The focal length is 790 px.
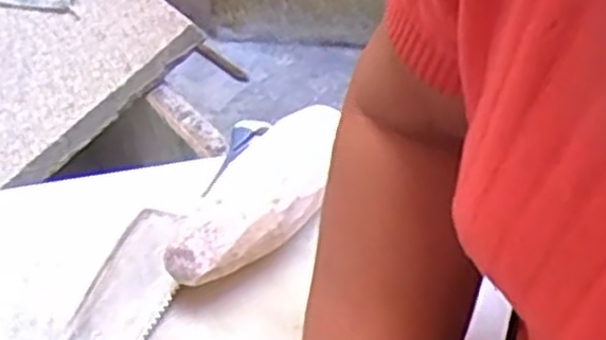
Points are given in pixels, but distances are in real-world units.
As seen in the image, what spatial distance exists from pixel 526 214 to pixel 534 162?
17 mm

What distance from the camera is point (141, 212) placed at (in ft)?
1.871

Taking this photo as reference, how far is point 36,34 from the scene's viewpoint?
798mm

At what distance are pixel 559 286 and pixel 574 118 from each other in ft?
0.168

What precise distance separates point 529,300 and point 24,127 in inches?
22.64

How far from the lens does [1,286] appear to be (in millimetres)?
517

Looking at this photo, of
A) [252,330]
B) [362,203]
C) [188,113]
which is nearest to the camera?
[362,203]

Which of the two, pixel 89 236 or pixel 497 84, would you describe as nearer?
pixel 497 84

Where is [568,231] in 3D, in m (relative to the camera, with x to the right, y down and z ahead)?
(0.073, 0.017, 0.225)

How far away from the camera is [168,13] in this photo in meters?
0.732

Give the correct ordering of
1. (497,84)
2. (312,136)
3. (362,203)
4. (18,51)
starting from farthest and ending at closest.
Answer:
(18,51)
(312,136)
(362,203)
(497,84)

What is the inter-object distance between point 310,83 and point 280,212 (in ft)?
5.604

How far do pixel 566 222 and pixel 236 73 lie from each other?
6.648 ft

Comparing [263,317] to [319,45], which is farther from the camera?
[319,45]

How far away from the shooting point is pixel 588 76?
0.208 meters

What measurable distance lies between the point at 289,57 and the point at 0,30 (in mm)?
1505

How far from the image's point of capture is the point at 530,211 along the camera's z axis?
236 mm

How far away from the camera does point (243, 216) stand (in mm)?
499

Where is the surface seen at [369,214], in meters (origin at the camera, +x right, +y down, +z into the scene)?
(0.030, 0.021, 0.362)

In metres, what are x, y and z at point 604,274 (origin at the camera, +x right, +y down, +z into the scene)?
(0.081, 0.029, 0.218)

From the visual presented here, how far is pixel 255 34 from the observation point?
2351 mm

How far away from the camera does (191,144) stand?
0.672 m

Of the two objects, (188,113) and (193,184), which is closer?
(193,184)
